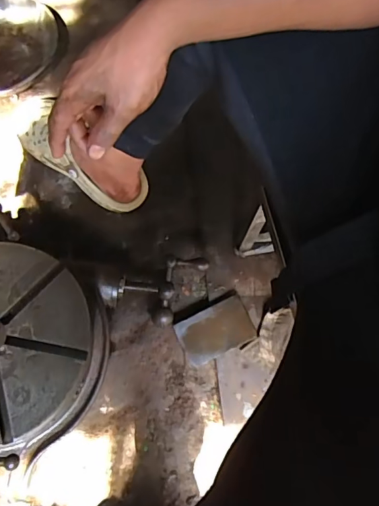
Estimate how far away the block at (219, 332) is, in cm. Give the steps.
Edges: (178, 342), (248, 312)
Real size ≈ 11.4 cm
Size in pixels = √((248 - 178)² + (342 - 312)²) = 76 px
Focal length ≈ 430 px
Depth = focal length × real size / size in pixels = 430 × 11.4 / 76 = 64.5 cm
